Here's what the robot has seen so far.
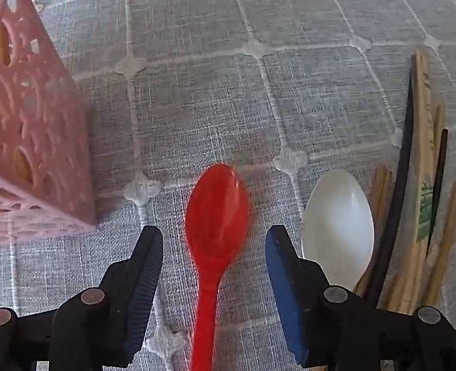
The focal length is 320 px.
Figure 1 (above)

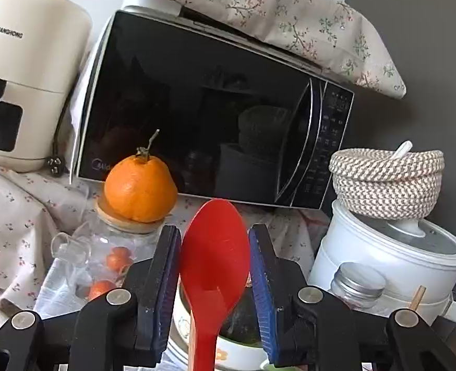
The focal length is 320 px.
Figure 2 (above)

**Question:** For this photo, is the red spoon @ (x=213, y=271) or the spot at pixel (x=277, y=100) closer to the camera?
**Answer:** red spoon @ (x=213, y=271)

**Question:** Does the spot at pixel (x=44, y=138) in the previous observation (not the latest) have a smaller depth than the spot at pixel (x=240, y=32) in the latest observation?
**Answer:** Yes

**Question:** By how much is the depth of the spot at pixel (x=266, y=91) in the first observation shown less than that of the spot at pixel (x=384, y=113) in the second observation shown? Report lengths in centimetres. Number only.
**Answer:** 53.4

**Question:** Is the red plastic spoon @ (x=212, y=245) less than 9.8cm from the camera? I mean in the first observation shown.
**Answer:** No

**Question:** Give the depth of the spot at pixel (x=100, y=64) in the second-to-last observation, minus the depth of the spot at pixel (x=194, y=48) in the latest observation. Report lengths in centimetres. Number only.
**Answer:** -26.0

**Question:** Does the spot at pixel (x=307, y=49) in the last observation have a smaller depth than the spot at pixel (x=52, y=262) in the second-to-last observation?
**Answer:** No

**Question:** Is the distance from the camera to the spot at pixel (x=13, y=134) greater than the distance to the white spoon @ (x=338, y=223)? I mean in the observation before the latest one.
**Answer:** No

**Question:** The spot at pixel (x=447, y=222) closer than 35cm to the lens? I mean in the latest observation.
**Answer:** No

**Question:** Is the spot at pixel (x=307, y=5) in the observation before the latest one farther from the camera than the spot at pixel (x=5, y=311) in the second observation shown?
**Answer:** No

